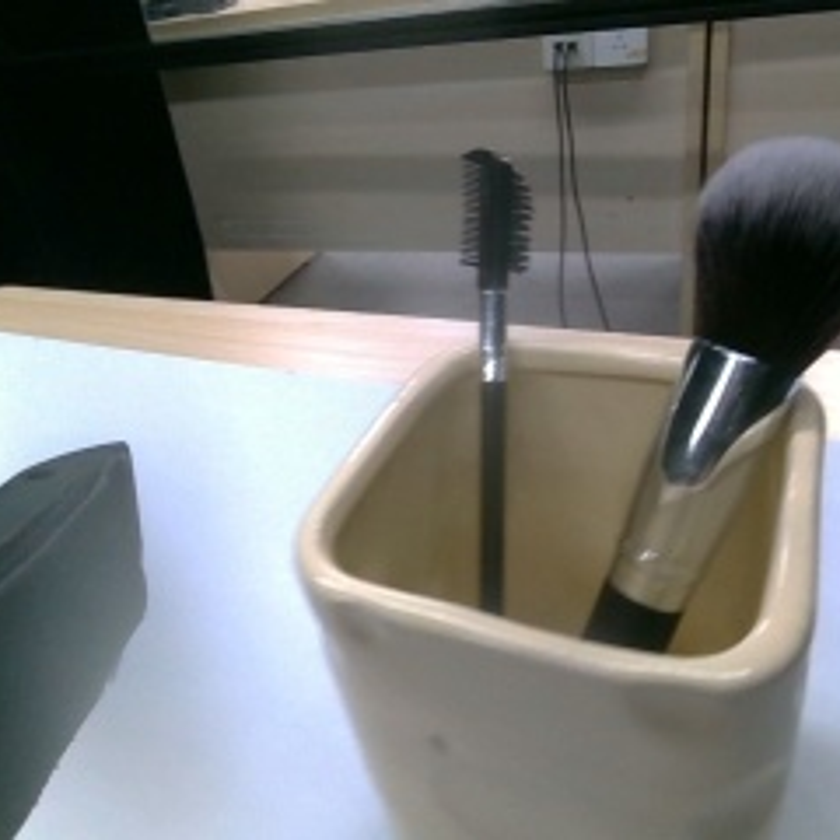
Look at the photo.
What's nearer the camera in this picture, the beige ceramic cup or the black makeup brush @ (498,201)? the beige ceramic cup
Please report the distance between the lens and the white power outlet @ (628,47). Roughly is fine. about 123 centimeters
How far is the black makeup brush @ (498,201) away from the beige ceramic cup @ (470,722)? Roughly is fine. about 11 centimeters
